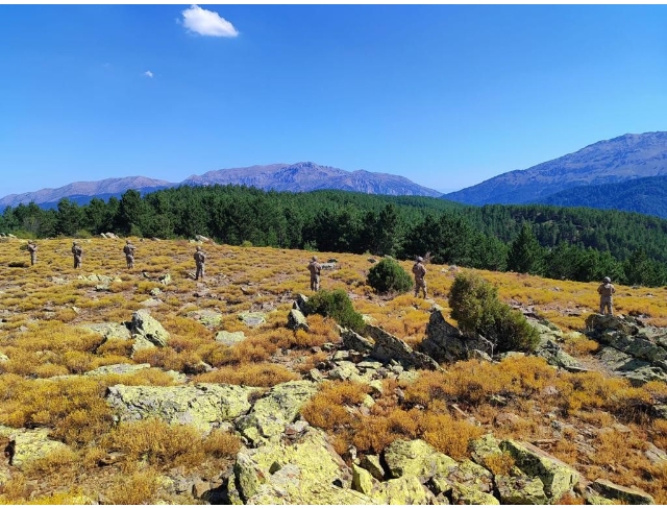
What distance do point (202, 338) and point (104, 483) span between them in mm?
8913

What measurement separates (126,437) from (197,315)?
1262 cm

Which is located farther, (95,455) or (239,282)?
(239,282)

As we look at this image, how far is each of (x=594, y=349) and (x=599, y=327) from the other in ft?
8.13

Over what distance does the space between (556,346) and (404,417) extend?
7504 millimetres

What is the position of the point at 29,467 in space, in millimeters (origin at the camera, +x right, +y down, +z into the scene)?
(-5171, 3636, 6238)

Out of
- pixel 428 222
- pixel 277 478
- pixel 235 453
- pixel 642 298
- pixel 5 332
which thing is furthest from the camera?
pixel 428 222

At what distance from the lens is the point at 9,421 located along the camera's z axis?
7582mm

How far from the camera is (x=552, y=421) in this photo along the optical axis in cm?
830

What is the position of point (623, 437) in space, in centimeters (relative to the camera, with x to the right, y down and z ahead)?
(604, 382, 762)

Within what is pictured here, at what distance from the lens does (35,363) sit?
1132 cm

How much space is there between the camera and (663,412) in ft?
27.3

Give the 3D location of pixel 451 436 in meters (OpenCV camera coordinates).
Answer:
(2.34, 3.61, 7.25)

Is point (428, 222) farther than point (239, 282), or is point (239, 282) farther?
point (428, 222)

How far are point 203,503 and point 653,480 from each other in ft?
24.9

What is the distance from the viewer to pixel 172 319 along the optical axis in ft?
56.2

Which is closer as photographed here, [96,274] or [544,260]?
[96,274]

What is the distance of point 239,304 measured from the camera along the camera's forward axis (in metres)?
21.6

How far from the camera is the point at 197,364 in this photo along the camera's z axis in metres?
11.8

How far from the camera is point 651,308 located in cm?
2180

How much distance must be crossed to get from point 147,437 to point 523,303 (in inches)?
915

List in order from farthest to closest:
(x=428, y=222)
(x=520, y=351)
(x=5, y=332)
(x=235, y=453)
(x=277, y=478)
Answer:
(x=428, y=222), (x=5, y=332), (x=520, y=351), (x=235, y=453), (x=277, y=478)

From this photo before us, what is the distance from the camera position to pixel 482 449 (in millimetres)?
6984
